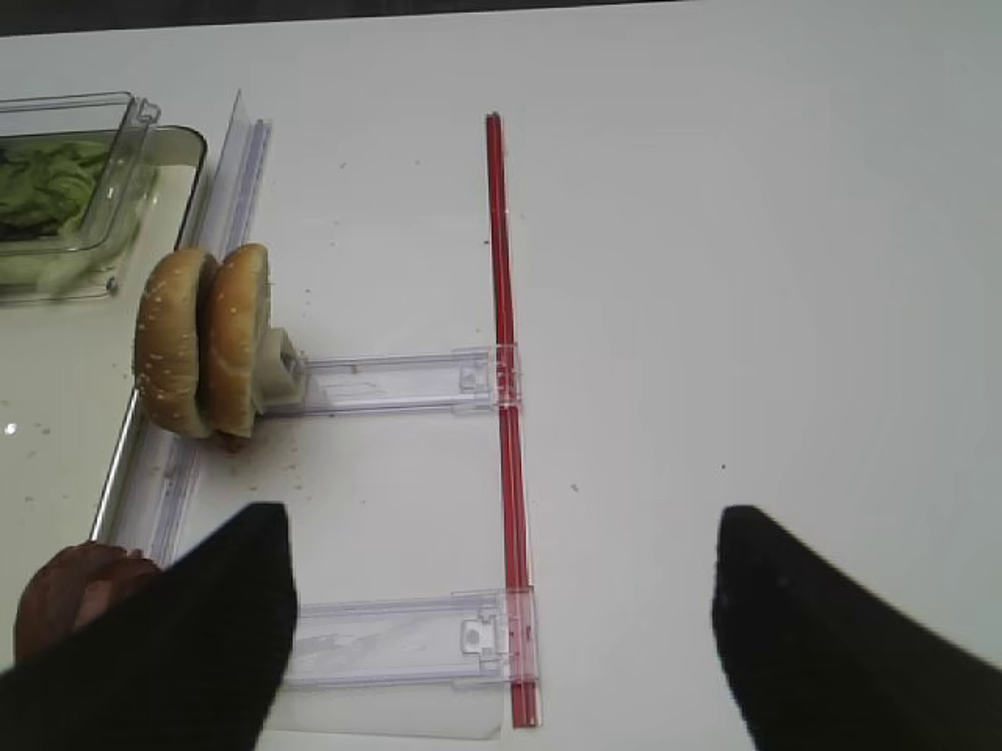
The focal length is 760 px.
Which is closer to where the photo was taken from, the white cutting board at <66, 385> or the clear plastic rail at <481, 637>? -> The nearer one is the clear plastic rail.
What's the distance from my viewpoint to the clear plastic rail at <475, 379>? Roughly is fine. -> It's roughly 41 centimeters from the lens.
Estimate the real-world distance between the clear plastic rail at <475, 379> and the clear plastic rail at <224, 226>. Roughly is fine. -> About 20 centimeters apart.
